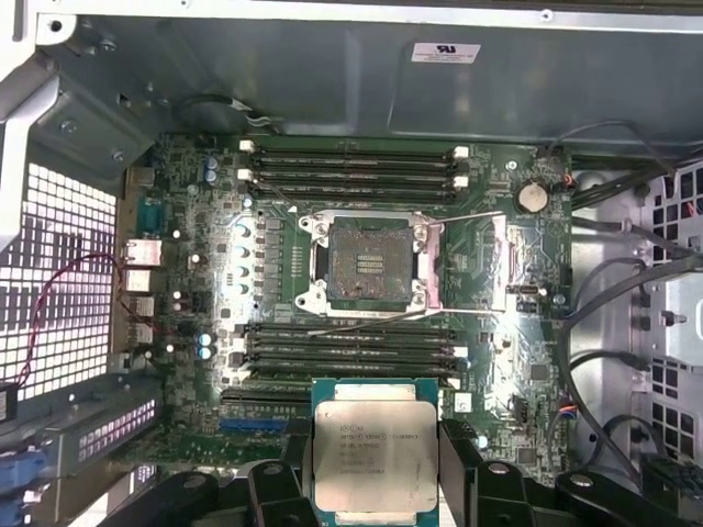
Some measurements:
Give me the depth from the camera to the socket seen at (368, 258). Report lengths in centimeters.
30.8 centimeters
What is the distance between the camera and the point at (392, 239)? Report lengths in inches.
12.1 inches
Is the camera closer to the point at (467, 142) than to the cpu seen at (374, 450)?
no
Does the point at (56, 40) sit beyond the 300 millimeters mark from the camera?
no
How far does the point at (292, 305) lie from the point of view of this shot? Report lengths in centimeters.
30.9 centimeters
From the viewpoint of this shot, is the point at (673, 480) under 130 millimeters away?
no
